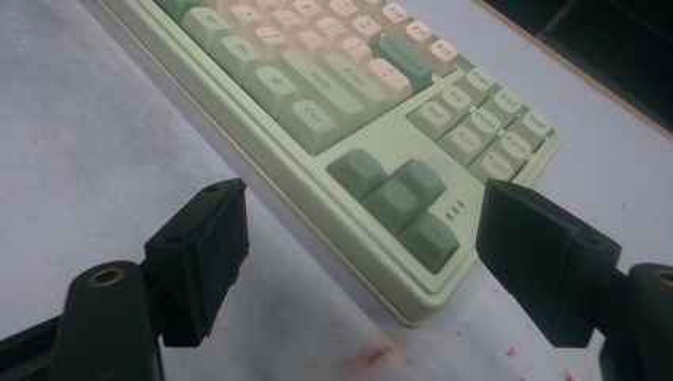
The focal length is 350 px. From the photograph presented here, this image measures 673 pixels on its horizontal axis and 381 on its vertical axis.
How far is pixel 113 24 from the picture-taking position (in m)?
0.177

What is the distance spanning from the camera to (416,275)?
12.3 centimetres

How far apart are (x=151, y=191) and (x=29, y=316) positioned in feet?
0.171

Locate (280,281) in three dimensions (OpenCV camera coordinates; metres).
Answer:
(-0.021, 0.034, 0.128)

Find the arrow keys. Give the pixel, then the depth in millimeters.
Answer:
[397, 194], 132 millimeters

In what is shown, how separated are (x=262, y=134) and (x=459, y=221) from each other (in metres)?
0.089

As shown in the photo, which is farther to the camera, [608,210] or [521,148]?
[608,210]

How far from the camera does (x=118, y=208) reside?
0.124m

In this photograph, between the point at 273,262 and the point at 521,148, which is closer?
the point at 273,262

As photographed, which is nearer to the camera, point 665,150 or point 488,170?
point 488,170

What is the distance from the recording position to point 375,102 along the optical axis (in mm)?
160

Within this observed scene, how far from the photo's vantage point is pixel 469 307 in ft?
0.488

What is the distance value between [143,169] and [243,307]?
6.8cm

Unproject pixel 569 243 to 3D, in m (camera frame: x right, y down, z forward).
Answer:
(0.048, 0.011, 0.070)

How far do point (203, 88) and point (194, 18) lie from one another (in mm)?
35

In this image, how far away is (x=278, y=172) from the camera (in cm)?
14.1

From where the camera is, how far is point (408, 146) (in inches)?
6.25

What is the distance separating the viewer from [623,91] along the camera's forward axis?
1.321 metres
